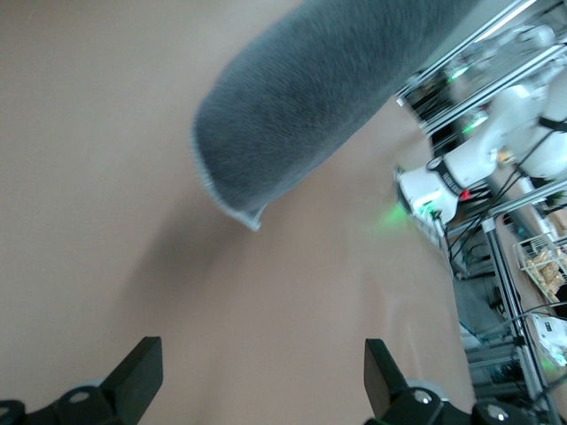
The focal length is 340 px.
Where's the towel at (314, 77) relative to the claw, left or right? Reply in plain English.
Right, no doubt.

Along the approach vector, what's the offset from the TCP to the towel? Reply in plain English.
Roughly 8.1 cm ahead of the tips.

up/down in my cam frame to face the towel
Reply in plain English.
The answer is up.

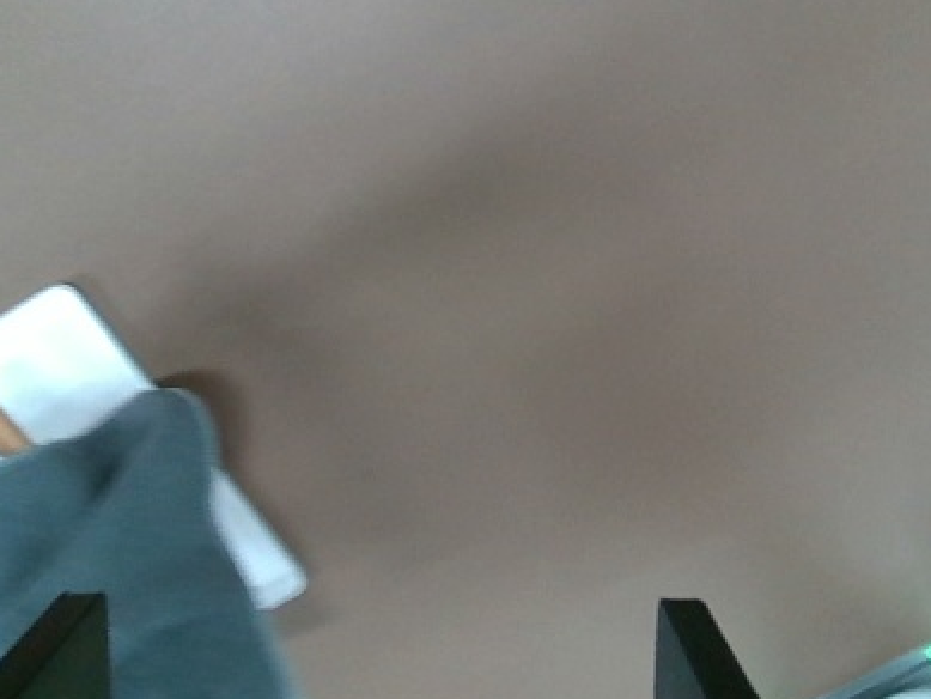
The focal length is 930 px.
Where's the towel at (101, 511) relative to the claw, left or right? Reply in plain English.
Left, no doubt.

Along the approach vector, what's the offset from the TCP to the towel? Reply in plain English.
Roughly 24.4 cm ahead of the tips.

